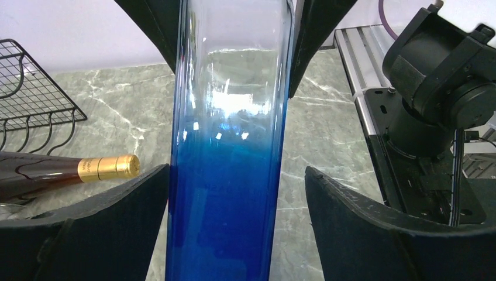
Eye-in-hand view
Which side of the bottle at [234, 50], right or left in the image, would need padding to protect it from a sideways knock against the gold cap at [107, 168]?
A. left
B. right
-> A. left
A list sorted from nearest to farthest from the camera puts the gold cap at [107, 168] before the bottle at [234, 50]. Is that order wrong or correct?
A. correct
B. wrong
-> B. wrong
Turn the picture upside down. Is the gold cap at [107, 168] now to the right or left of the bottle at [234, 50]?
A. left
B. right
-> B. right
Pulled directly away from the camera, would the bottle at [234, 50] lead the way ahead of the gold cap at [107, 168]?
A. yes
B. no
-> B. no
